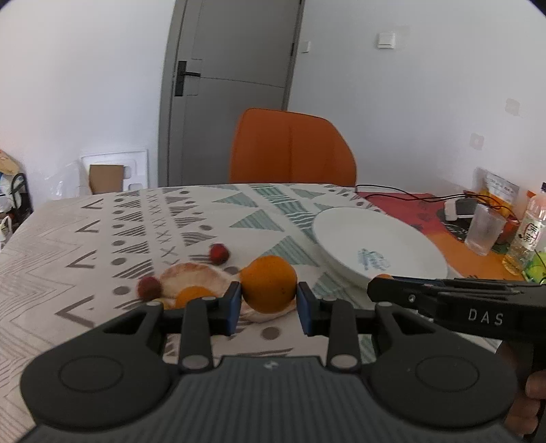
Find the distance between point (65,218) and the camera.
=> 12.2 in.
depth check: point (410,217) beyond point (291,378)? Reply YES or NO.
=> YES.
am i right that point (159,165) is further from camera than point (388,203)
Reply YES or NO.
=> YES.
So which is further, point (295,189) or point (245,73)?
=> Point (245,73).
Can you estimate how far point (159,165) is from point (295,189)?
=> 49.8 in.
